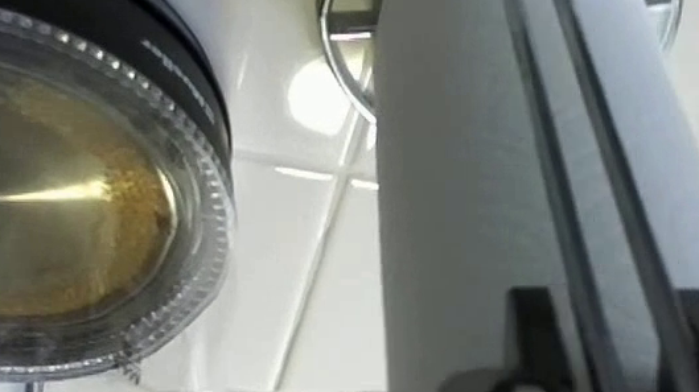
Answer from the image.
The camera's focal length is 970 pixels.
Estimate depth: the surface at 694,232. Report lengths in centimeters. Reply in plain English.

The surface at 694,232 sits about 17.7 cm away.

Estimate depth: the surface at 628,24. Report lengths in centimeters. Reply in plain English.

The surface at 628,24 sits about 23.9 cm away.

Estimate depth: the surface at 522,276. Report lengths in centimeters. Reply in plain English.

The surface at 522,276 sits about 17.3 cm away.

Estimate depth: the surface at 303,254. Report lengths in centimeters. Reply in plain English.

The surface at 303,254 sits about 42.5 cm away.

